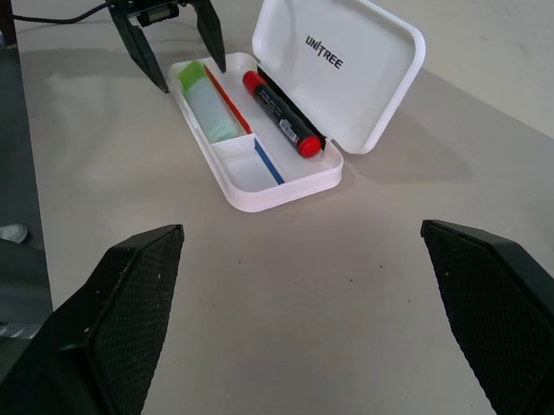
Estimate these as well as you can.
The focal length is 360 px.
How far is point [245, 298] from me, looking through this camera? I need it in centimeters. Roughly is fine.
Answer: 19 cm
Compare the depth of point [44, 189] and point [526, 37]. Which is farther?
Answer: Point [526, 37]
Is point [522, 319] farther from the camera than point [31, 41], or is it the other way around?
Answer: Point [31, 41]
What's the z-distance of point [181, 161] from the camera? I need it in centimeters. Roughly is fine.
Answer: 27 cm
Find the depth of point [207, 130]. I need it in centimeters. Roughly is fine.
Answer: 29 cm
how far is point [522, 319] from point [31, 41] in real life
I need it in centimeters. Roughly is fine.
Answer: 53 cm
